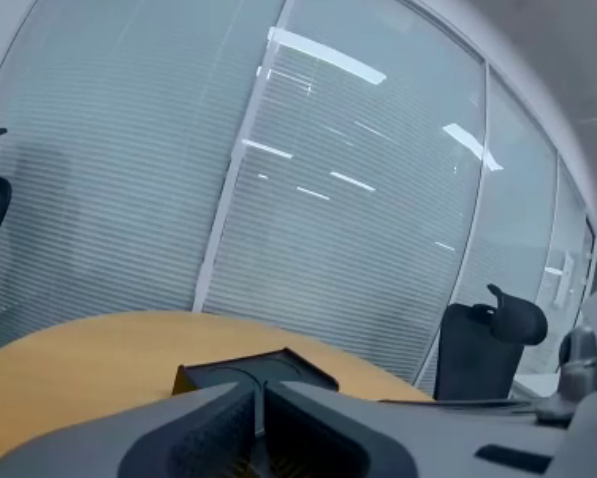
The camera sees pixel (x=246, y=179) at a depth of 71.8 cm.
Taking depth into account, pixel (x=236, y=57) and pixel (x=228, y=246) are 63.3 cm apart.
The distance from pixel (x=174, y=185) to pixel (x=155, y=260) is 23.8 cm.
